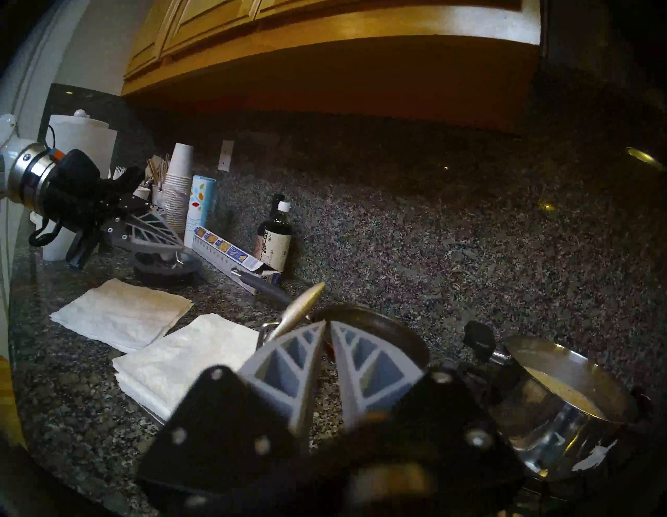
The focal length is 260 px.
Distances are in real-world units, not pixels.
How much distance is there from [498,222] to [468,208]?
0.207 feet

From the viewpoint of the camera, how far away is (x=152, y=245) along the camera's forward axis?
0.894 feet

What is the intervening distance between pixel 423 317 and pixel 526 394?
1.038 ft

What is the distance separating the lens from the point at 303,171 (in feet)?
2.277

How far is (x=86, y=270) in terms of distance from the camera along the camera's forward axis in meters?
0.429

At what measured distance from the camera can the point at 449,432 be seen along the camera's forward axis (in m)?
0.052

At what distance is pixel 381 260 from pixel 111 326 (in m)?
0.518

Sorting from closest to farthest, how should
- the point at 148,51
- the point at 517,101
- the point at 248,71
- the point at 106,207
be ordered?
1. the point at 106,207
2. the point at 517,101
3. the point at 248,71
4. the point at 148,51

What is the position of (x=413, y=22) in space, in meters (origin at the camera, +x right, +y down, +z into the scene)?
(0.099, -0.275, 0.249)

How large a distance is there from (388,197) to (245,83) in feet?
1.411

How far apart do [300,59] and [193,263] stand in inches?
18.32

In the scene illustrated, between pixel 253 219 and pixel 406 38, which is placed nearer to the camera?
pixel 406 38

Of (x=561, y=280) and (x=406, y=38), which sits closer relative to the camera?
(x=406, y=38)

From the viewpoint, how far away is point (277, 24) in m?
0.361

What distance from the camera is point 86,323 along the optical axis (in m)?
0.298

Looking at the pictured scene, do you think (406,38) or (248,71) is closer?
(406,38)

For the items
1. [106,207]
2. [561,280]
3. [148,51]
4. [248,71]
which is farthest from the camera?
[148,51]

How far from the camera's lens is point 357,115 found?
596 mm

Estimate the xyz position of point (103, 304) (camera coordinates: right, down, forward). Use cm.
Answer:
(-35.9, 7.6, 35.0)

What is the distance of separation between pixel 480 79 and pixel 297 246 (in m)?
0.559

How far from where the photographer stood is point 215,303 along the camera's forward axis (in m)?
0.472

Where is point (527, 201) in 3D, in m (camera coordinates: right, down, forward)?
(0.364, -0.101, 0.420)

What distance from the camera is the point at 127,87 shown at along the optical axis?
78.7 centimetres
